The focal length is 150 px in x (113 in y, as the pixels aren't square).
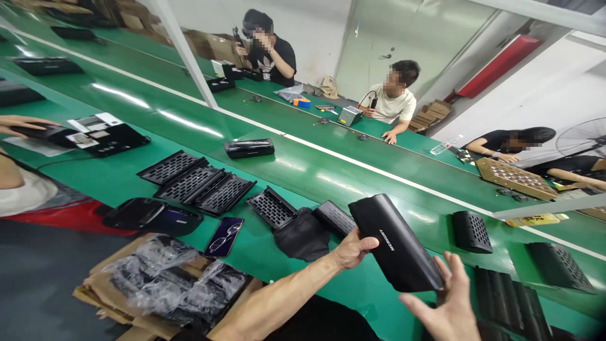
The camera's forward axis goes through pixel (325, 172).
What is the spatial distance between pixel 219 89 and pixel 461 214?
6.788 ft

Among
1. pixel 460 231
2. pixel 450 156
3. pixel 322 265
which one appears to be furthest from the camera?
pixel 450 156

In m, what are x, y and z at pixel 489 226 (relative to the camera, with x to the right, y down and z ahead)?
(0.961, 0.422, 0.874)

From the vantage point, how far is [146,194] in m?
0.587

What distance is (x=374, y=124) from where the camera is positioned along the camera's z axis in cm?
137.4

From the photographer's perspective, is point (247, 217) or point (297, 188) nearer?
point (247, 217)

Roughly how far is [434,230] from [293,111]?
4.630 feet

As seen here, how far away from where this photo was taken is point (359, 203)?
34.1 centimetres

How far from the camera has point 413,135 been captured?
1347mm

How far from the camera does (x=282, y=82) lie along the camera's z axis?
1653mm

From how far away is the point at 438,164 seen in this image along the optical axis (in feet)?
3.867

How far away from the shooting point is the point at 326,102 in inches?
62.19

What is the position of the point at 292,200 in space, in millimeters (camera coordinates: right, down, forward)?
(-152, 171, 681)

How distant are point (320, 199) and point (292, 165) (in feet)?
1.048

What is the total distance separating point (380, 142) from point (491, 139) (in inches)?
42.97

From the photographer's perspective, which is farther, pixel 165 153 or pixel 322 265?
pixel 165 153

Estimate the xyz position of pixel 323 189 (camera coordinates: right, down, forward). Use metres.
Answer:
(-0.014, 0.115, 0.776)

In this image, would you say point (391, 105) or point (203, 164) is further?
point (391, 105)

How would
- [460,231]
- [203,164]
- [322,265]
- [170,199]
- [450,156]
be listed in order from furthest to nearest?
1. [450,156]
2. [460,231]
3. [203,164]
4. [170,199]
5. [322,265]

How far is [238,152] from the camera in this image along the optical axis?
75.7cm

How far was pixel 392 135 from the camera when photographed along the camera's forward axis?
121.2cm

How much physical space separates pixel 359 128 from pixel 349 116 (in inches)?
6.54

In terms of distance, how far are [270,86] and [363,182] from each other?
1.598 meters
